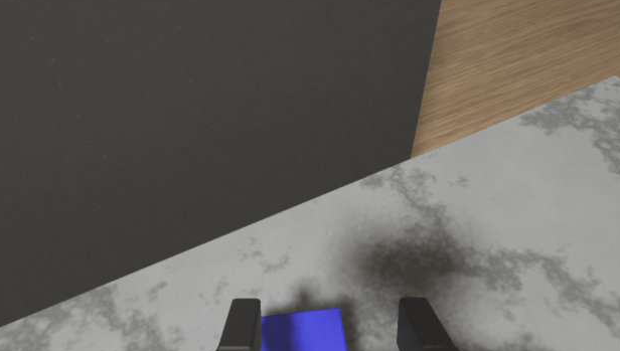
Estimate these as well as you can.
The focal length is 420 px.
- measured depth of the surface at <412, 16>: 51.1 centimeters
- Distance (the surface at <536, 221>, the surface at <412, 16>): 33.6 centimeters
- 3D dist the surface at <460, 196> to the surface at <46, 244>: 44.9 centimeters
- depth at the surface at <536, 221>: 25.3 centimeters
